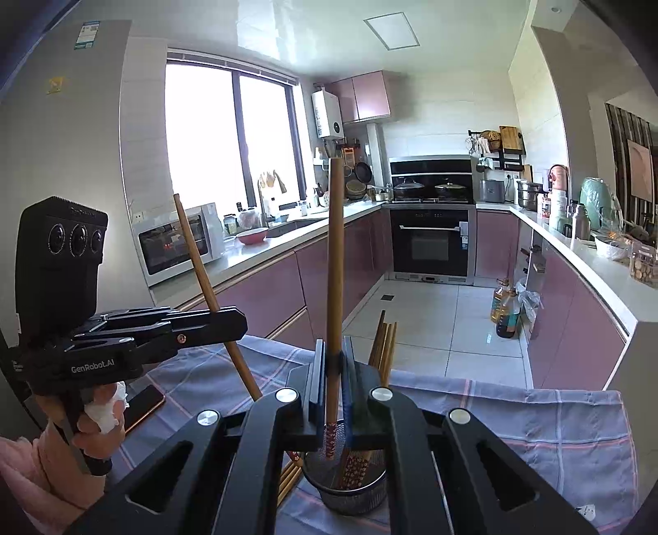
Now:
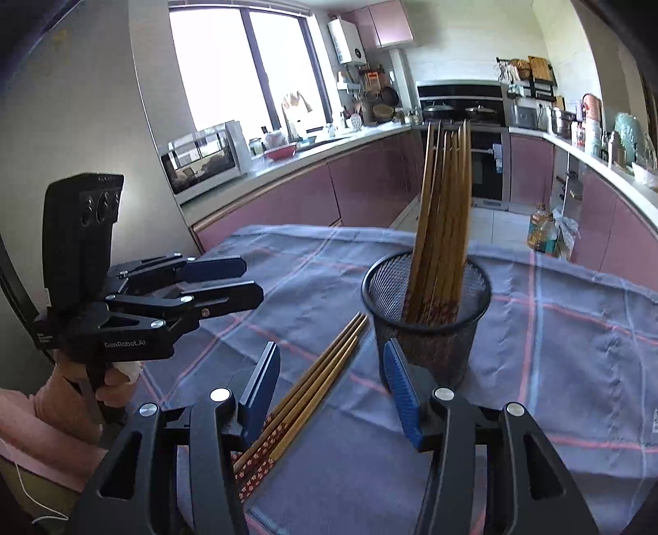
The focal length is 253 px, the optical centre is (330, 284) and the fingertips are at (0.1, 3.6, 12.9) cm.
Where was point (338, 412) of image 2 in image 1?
[290, 517]
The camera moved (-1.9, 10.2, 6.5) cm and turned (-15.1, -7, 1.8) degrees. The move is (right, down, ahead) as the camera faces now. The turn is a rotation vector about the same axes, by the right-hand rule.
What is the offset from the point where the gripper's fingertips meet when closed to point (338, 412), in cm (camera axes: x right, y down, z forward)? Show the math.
Same point in image 1: (290, 517)
Lens distortion: too large to triangulate
Depth by eye: about 20.0 cm
Right of the camera: about 0.8 cm
Down from the camera: about 11.1 cm
From the fingertips = (right, down, depth) - fingertips = (0.8, 11.1, 20.0) - (0.1, 3.6, 12.9) = (0.7, 7.5, 7.1) cm
Between the fingers? no
